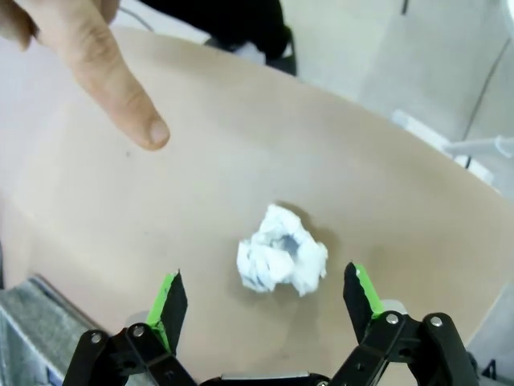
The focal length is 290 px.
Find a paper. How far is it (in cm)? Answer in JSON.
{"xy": [281, 253], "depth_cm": 15.0}
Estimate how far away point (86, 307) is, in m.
0.247
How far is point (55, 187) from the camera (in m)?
0.238
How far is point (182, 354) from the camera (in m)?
0.223
